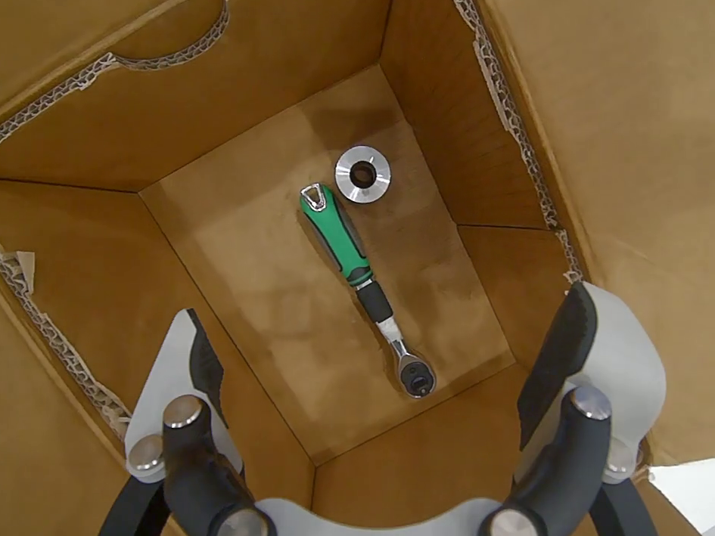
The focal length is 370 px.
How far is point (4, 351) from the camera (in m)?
0.143
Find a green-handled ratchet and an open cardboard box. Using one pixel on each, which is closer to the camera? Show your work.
Green-handled ratchet: pixel (340, 238), depth ≈ 29.0 cm
Open cardboard box: pixel (262, 77), depth ≈ 22.0 cm
Depths: 22.0 < 29.0
Answer: open cardboard box
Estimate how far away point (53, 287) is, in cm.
16.9
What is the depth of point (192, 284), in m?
0.297
